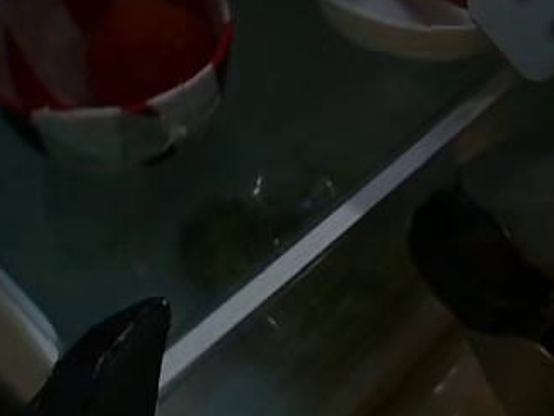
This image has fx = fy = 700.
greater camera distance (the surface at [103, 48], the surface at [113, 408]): the surface at [103, 48]
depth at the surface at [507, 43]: 28.5 centimeters
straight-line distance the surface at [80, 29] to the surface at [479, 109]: 23.8 centimeters
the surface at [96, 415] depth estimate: 7.9 centimeters
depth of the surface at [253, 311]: 31.7 centimeters
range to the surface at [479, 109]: 39.7 centimeters
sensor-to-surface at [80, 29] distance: 41.4 centimeters
